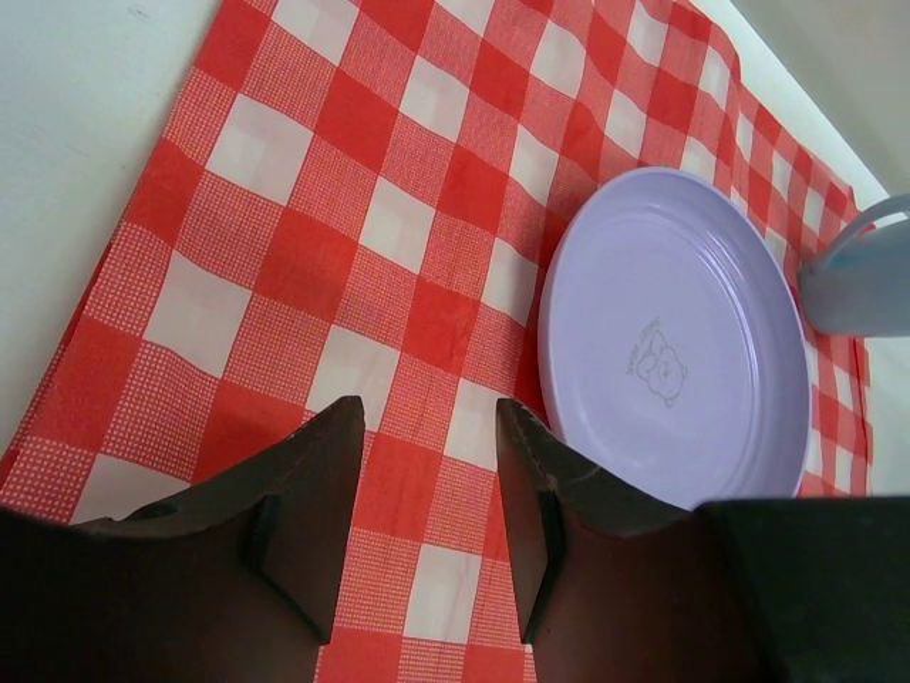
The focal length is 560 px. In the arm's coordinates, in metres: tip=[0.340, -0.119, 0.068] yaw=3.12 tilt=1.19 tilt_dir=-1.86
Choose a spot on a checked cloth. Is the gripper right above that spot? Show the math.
Checked cloth: pixel (356, 256)
Spot straight below the gripper: (351, 425)
Gap right in the image ≈ -0.002 m
Gap up in the image ≈ 0.062 m
Image right, in the arm's axes = (cos(yaw), sin(yaw)) = (cos(3.12), sin(3.12)) = (-1.000, 0.022)
Image up, in the arm's axes = (-sin(yaw), cos(yaw)) = (-0.022, -1.000)
Move = gap right × image right + gap up × image up = -0.002 × (-1.000, 0.022) + 0.062 × (-0.022, -1.000) = (0.001, -0.062) m
Target = tip + move = (0.340, -0.119) + (0.001, -0.062) = (0.341, -0.181) m
Distance to move = √(0.001² + (-0.062)²) = 0.062 m
Lined up (within 0.02 m)? 0.062 ≥ 0.02, so no
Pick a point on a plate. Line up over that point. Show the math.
Plate: pixel (668, 342)
Spot straight below the gripper: (351, 425)
Gap right in the image ≈ 0.177 m
Gap up in the image ≈ 0.052 m
Image right, in the arm's axes = (cos(yaw), sin(yaw)) = (cos(3.12), sin(3.12)) = (-1.000, 0.022)
Image up, in the arm's axes = (-sin(yaw), cos(yaw)) = (-0.022, -1.000)
Move = gap right × image right + gap up × image up = 0.177 × (-1.000, 0.022) + 0.052 × (-0.022, -1.000) = (-0.178, -0.048) m
Target = tip + move = (0.340, -0.119) + (-0.178, -0.048) = (0.162, -0.167) m
Distance to move = √((-0.178)² + (-0.048)²) = 0.184 m
Lined up to begin with (within 0.02 m)? 0.184 ≥ 0.02, so no
